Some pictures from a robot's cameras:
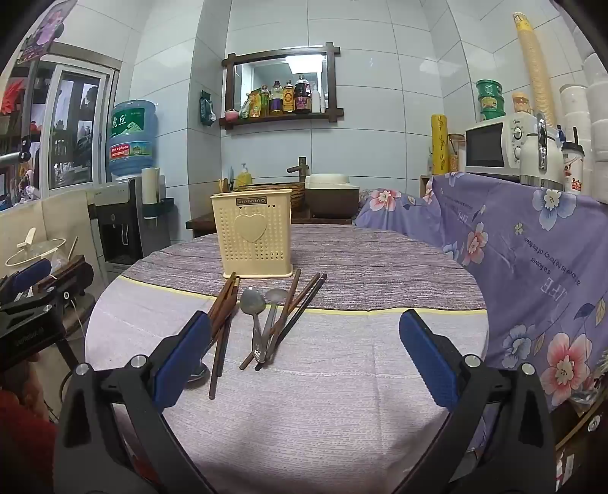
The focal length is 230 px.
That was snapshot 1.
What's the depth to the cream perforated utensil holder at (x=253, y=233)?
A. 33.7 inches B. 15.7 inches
B.

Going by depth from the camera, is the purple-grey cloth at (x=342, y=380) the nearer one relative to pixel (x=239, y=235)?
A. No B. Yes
B.

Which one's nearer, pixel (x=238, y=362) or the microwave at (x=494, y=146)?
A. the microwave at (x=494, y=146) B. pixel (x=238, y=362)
B.

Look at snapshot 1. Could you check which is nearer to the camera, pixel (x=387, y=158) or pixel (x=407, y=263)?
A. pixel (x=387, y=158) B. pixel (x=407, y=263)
B.

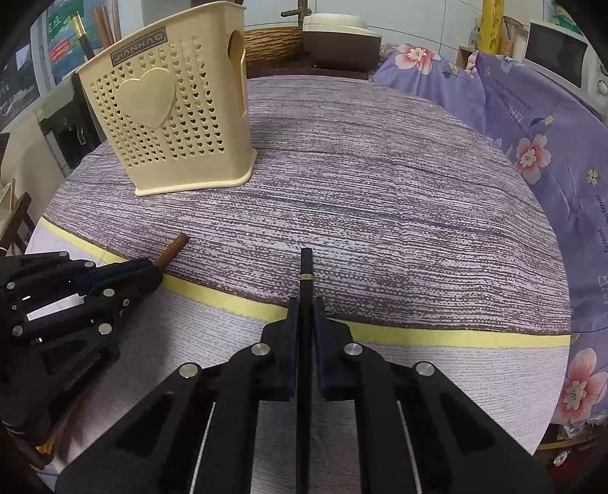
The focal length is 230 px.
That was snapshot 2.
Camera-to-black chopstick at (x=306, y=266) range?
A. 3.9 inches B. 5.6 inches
B.

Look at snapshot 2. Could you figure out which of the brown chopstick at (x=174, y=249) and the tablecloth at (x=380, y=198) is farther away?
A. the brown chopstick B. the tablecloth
B.

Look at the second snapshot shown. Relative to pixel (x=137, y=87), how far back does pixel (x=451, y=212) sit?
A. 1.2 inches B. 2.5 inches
B.

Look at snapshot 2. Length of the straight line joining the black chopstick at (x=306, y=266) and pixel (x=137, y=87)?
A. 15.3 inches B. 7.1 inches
B.

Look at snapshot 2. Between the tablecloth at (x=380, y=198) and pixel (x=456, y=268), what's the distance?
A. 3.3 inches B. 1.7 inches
A.

